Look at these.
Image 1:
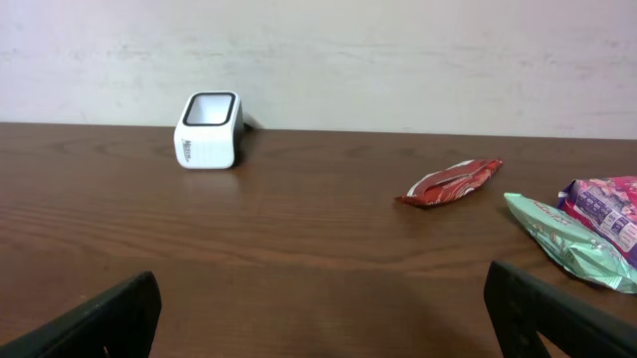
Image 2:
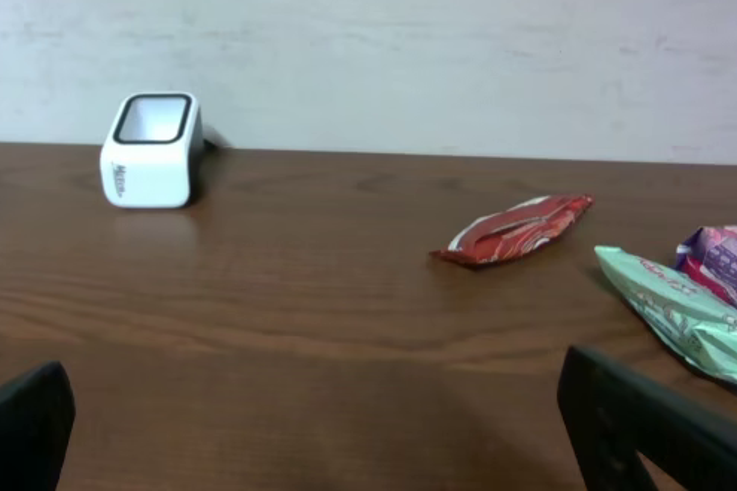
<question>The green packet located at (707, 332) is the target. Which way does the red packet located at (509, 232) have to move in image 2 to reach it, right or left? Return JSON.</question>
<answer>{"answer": "right"}</answer>
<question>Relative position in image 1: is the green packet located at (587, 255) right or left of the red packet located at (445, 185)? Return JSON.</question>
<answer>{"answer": "right"}</answer>
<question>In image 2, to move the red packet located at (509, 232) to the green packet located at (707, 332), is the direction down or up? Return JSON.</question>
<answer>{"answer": "down"}</answer>
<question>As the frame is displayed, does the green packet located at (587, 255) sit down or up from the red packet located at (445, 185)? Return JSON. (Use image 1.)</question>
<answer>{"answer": "down"}</answer>
